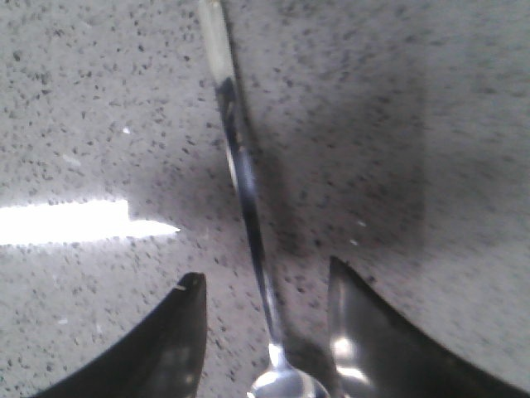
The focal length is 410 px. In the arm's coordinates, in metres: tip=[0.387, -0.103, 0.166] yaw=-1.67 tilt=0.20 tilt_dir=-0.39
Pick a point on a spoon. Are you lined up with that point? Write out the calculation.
Spoon: at (282, 381)
Spot straight below the gripper: (264, 248)
Gap right in the picture: about 0.007 m
Gap up in the picture: about -0.060 m
Picture right, in the arm's axes = (cos(yaw), sin(yaw)) = (cos(-1.67), sin(-1.67)) = (-0.099, -0.995)
Picture up, in the arm's axes = (-sin(yaw), cos(yaw)) = (0.995, -0.099)
Move = gap right * picture right + gap up * picture up = 0.007 * (-0.099, -0.995) + (-0.060) * (0.995, -0.099) = (-0.060, -0.001) m
Goal = tip + move = (0.387, -0.103) + (-0.060, -0.001) = (0.327, -0.104) m
Length of the move = sqrt((-0.060)^2 + (-0.001)^2) = 0.060 m
Lined up (within 0.02 m)? 0.060 >= 0.02, so no
